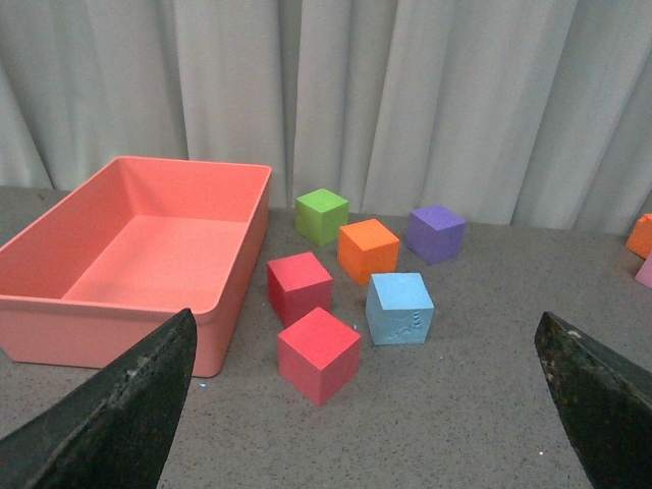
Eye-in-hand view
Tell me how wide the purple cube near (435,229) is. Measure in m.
About 0.08 m.

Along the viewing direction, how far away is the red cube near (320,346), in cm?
About 38 cm from the camera.

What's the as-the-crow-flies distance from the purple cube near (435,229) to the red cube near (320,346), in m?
I'd say 0.27 m.

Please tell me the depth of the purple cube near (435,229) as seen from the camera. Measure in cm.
About 57 cm from the camera.

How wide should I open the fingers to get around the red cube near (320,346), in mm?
It's about 81 mm across.

